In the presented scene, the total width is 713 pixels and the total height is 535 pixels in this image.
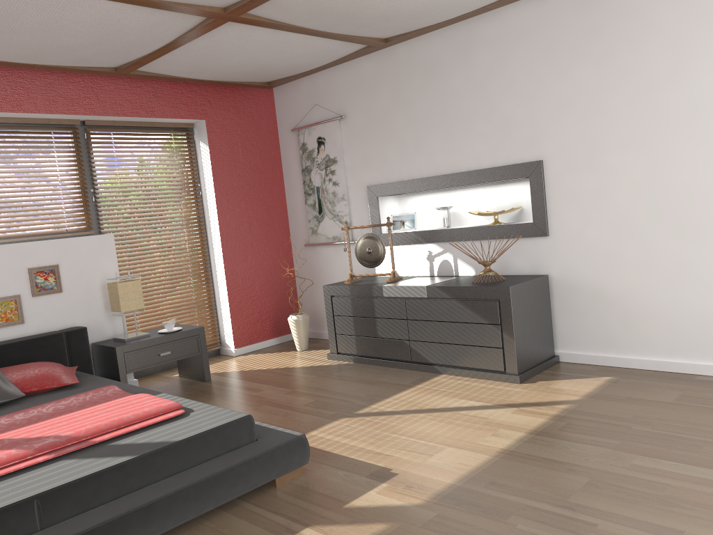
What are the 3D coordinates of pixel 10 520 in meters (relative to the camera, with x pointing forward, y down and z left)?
(2.06, 0.84, 1.16)

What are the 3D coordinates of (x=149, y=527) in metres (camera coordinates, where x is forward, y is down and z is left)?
(2.25, 0.95, 0.75)

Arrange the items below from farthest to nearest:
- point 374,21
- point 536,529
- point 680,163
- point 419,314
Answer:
point 419,314, point 374,21, point 680,163, point 536,529

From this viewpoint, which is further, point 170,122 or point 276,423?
point 170,122

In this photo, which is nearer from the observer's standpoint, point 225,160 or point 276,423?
point 276,423

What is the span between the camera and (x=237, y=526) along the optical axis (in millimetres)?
2387

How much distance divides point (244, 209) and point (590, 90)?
3.13 meters

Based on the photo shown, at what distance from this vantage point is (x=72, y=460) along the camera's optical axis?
242cm

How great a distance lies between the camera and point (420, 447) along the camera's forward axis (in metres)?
2.98

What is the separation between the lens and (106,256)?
463 cm

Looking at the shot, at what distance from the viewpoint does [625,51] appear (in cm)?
367

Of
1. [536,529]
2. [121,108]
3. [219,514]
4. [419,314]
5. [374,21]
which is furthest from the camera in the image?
[121,108]

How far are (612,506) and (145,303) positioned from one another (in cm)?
400

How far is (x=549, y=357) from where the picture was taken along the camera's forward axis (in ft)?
13.5

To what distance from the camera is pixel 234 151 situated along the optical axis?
5.59 meters

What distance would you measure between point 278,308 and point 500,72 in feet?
9.73

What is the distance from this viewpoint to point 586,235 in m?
3.98

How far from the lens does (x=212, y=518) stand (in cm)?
248

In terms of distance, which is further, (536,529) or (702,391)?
(702,391)

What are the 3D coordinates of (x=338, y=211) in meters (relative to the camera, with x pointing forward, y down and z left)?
(5.50, -0.50, 0.16)

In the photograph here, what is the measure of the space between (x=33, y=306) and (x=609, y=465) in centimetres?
374

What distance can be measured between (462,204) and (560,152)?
103cm

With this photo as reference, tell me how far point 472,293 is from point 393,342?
2.66 ft
